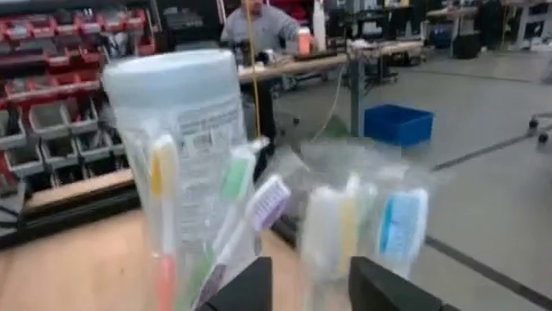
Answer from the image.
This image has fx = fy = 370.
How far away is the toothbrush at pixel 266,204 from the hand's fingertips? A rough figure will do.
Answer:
Approximately 102 mm.
